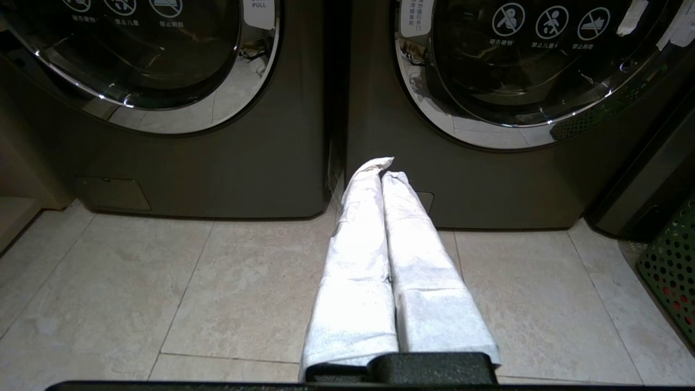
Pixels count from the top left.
Give the depth of point (473, 250) relative to the camera. (in centimetres) Just the number. Answer: 97.7
Could you estimate how far point (468, 239) is from the camera (centimetres)? Just the number. Answer: 100.3
how far away is point (324, 224) from the camera in this shot
(in centimetres) Just the number. Answer: 101.9
how far is it point (473, 250) to point (468, 239)
(in centimetres) Just the number. Answer: 4.0
Is point (220, 342) nearer to the point the photo was taken from than point (275, 190)? Answer: Yep.
What's the depth to point (614, 328) (centimetres)? Just the number. Answer: 83.4
How far off is point (324, 224) from point (220, 342) (centimetres)? Just the number. Answer: 40.8
